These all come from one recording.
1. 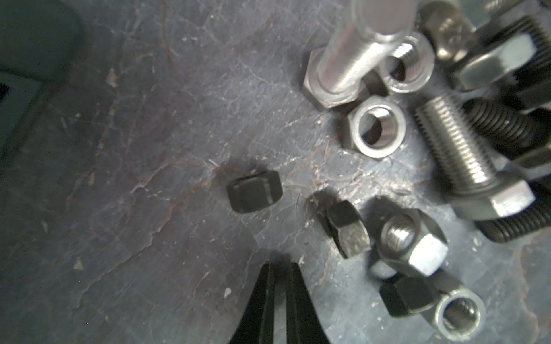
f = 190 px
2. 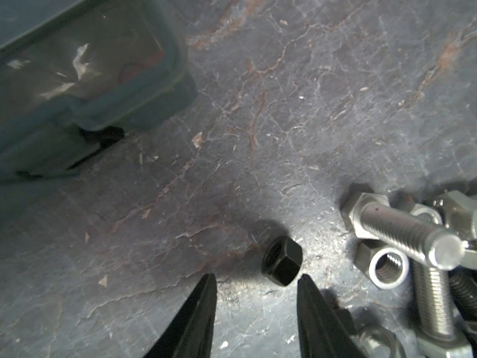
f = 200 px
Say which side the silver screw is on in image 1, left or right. right
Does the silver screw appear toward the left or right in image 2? right
